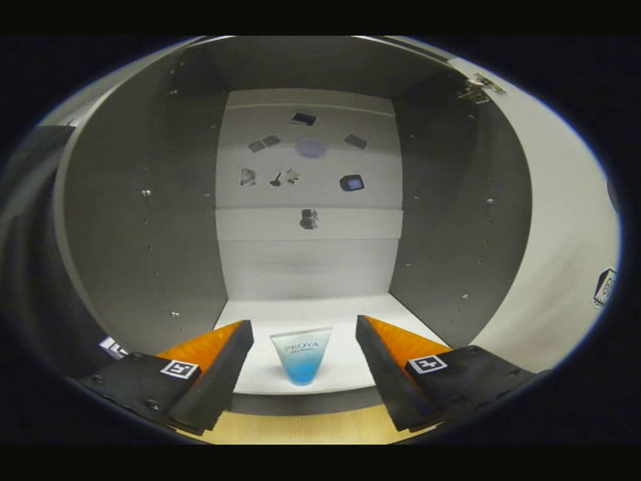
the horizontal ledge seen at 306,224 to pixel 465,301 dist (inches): 12.8
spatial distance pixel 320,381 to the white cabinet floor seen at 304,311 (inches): 7.4
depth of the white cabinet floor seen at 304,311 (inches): 16.4
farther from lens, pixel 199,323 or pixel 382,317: pixel 382,317
